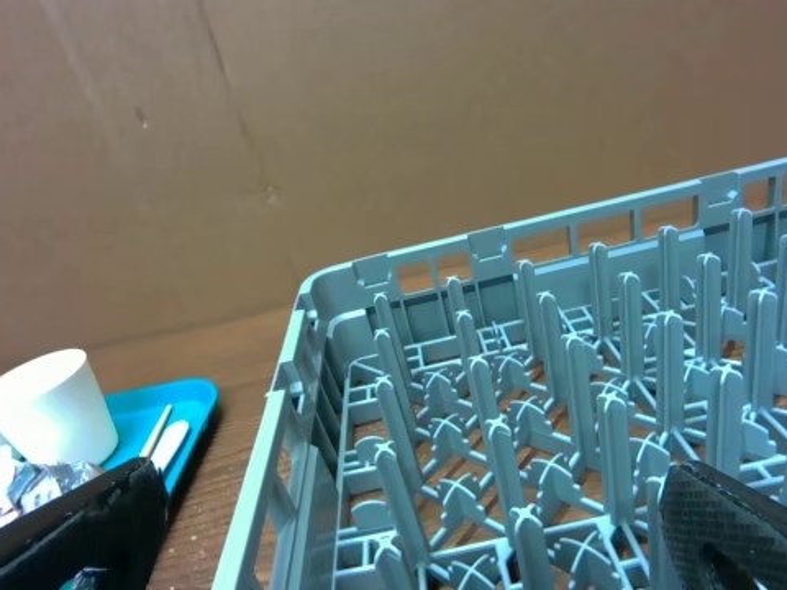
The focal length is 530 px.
Seen from the wrist camera, is moving the teal tray at <191, 394> toward the cup a move to the right or to the left?
Answer: left
Does a forward translation of 0.7 meters leave the gripper's fingertips short of the point level with the teal tray at <191, 394>?
Answer: no
